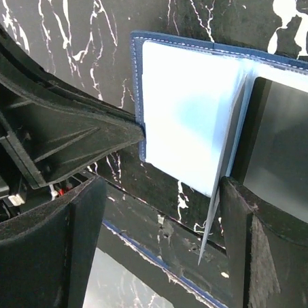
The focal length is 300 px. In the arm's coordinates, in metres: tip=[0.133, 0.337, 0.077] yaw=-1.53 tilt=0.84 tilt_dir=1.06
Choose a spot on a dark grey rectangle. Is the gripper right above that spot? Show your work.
Dark grey rectangle: pixel (302, 145)
Going straight down, the gripper lands at: (217, 150)
Offset right in the picture ≈ 0.048 m
Offset up in the picture ≈ 0.018 m
Picture right, in the arm's axes = (cos(yaw), sin(yaw)) = (cos(-1.53), sin(-1.53)) = (0.041, -0.999)
Picture up, in the arm's axes = (-sin(yaw), cos(yaw)) = (0.999, 0.041)
Move = offset right × picture right + offset up × picture up = 0.048 × (0.041, -0.999) + 0.018 × (0.999, 0.041) = (0.020, -0.047) m
Target = tip + move = (0.133, 0.337) + (0.020, -0.047) = (0.153, 0.290) m
Distance to move = √(0.020² + (-0.047)²) = 0.051 m
Lined up (within 0.02 m)? 0.051 ≥ 0.02, so no
